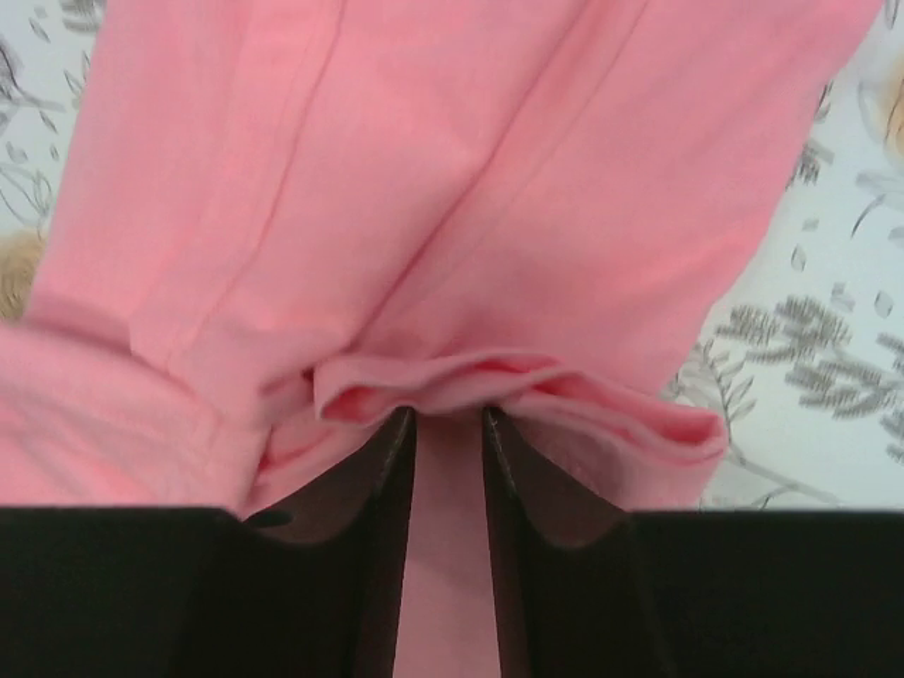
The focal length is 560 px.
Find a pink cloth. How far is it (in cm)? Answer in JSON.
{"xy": [336, 212], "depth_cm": 15.7}
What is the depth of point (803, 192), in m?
0.15
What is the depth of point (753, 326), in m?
0.15
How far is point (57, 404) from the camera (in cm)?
17.4
